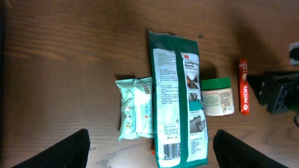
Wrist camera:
How far from the camera would you say the stick at x=244, y=86 is (metres)? Number only.

0.400

Where along the depth axis is the spot at x=112, y=44, counting from the camera (metres)? Number only.

0.328

Compare the depth of the spot at x=282, y=91 and the spot at x=122, y=20. Which is farther?

spot at x=122, y=20

The spot at x=20, y=11 is how far from the camera (metres)? Number only.

0.285

how far is it the stick at x=244, y=86 to the spot at x=112, y=44
[metres] Number only.

0.352

How much distance separates the camera from the spot at x=33, y=141 (metres)? Number only.

0.277

